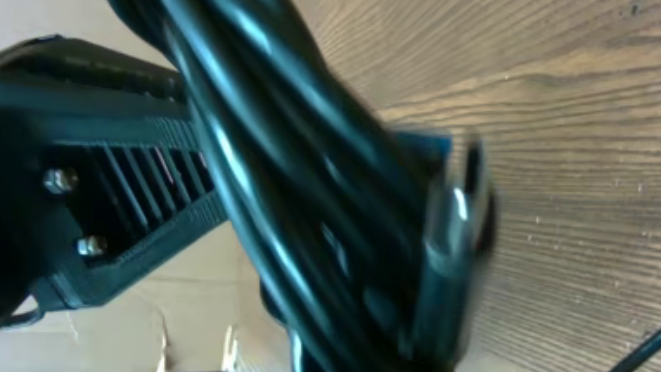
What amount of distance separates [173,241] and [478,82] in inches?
9.46

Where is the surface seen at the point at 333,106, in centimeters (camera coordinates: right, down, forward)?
(0.1, -1.0, 7.3)

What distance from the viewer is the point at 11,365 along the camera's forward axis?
0.824 m

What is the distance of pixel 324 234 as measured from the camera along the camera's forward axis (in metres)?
0.076

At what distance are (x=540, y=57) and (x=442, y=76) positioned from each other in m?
0.100

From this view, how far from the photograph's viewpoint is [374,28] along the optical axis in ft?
1.656

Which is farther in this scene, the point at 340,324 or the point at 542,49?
the point at 542,49

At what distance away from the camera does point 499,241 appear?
31.1 centimetres

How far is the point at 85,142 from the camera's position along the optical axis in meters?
0.148

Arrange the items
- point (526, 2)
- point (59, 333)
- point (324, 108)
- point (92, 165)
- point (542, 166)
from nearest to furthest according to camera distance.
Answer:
point (324, 108), point (92, 165), point (542, 166), point (526, 2), point (59, 333)

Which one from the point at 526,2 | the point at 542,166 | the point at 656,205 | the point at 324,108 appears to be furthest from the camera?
the point at 526,2

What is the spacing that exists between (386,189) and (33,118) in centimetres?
10.6

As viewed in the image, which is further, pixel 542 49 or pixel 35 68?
pixel 542 49

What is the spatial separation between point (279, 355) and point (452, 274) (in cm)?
65.8

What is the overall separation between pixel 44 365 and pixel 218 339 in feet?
0.807

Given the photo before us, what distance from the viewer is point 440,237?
0.070 meters

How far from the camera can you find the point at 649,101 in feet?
0.738

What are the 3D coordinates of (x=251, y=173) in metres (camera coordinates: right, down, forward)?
(-0.010, -0.001, 0.074)

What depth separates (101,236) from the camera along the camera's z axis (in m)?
0.163

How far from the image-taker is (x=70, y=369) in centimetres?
84.7

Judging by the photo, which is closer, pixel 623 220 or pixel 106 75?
pixel 106 75

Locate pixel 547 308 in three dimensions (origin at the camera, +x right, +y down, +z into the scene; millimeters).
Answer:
(110, 62, 269)
